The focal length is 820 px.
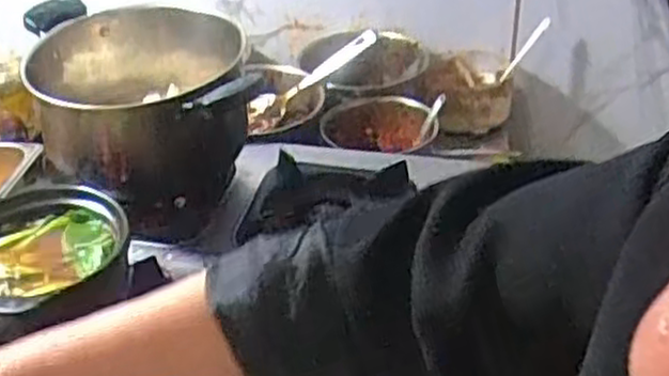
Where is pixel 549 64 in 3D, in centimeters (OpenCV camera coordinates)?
(31.0, -17.9, 121.0)

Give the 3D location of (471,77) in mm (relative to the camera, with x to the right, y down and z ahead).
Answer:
(201, -163, 1219)

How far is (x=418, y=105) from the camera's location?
114.2 cm

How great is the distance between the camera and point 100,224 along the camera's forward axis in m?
0.78

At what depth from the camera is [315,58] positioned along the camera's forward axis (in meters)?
1.20

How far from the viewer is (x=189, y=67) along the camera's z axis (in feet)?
3.47

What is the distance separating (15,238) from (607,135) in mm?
827

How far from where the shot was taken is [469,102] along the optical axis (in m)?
1.20

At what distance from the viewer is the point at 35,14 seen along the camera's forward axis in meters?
0.95

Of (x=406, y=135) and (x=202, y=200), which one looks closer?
(x=202, y=200)

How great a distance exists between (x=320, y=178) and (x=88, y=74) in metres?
0.33

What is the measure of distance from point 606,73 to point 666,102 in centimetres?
8.7

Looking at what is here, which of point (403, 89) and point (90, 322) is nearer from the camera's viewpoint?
point (90, 322)

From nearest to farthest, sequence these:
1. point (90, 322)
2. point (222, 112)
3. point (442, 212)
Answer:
point (442, 212), point (90, 322), point (222, 112)

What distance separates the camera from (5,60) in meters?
1.02

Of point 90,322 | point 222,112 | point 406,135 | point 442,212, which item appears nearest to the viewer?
point 442,212

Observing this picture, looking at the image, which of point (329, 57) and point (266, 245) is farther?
point (329, 57)

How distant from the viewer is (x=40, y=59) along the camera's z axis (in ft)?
3.08

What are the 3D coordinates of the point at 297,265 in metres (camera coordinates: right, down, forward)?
(-0.019, 0.040, 0.428)

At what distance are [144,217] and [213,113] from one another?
14.6cm

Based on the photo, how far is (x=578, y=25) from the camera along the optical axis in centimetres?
117.4

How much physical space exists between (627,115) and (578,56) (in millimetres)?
108

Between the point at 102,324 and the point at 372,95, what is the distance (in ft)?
2.45
